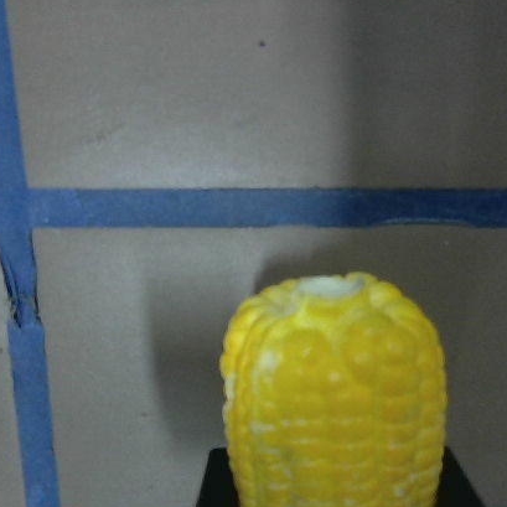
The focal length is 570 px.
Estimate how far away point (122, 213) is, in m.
0.147
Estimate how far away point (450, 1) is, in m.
0.134
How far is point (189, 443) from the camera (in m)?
0.163
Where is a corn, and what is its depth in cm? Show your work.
Location: (331, 365)
Endpoints: (224, 421), (444, 421)
Size in pixels = 444 - 224 = 220 px
Physical size: about 5.0 cm
Distance from the camera = focal length * physical size / size in pixels = 570 * 5.0 / 220 = 13.0 cm
